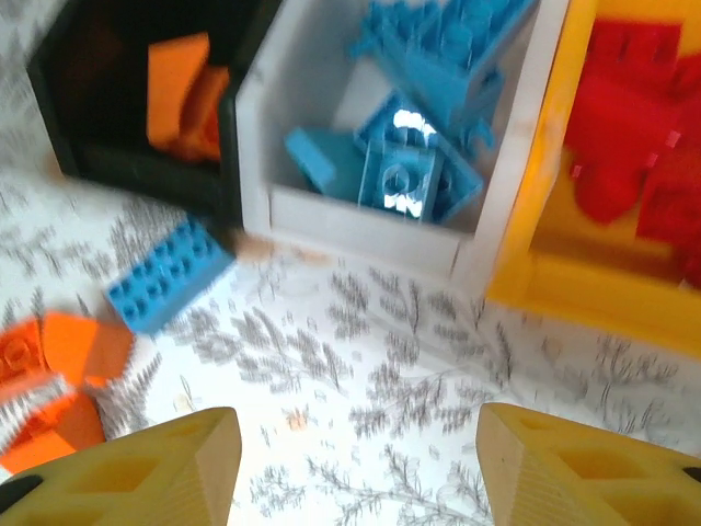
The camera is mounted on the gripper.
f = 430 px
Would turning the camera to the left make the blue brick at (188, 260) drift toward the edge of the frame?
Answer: no
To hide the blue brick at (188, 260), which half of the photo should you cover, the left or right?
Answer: left
